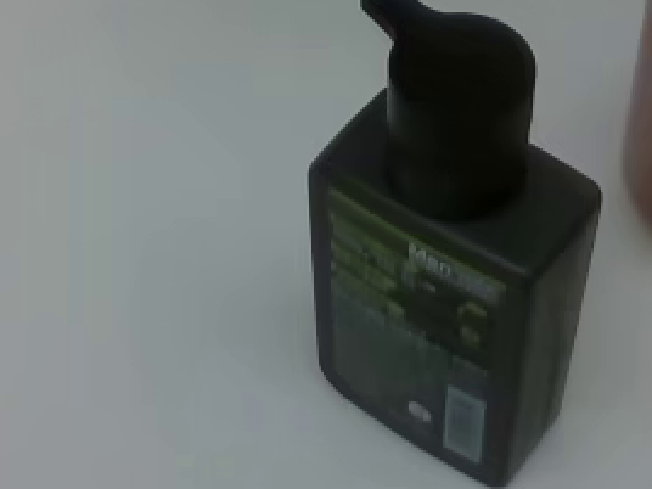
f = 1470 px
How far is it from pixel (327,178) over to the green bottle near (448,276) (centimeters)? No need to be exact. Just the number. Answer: 4
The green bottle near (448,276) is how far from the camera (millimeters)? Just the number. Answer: 331
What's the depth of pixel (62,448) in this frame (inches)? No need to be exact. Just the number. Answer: 16
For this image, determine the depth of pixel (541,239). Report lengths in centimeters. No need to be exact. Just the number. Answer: 32
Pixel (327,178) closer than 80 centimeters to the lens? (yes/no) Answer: yes
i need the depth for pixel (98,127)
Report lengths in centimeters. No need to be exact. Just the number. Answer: 49
